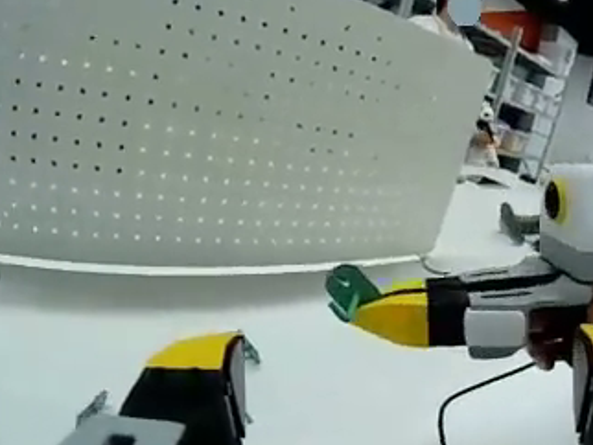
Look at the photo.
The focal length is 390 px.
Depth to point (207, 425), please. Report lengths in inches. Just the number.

3.0

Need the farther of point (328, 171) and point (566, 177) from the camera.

point (328, 171)

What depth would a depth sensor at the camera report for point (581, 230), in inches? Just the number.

6.3

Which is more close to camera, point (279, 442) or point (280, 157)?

point (279, 442)

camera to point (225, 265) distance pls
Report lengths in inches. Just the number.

19.8

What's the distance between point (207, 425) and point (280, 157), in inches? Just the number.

16.1

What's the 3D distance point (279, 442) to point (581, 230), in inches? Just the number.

10.6

